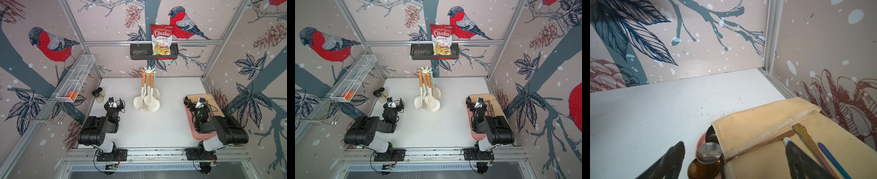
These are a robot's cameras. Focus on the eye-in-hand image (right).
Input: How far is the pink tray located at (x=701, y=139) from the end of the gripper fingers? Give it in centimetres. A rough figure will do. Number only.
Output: 13
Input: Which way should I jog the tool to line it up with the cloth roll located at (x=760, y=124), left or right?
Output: right
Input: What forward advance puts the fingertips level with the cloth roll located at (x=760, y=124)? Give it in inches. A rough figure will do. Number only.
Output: 4
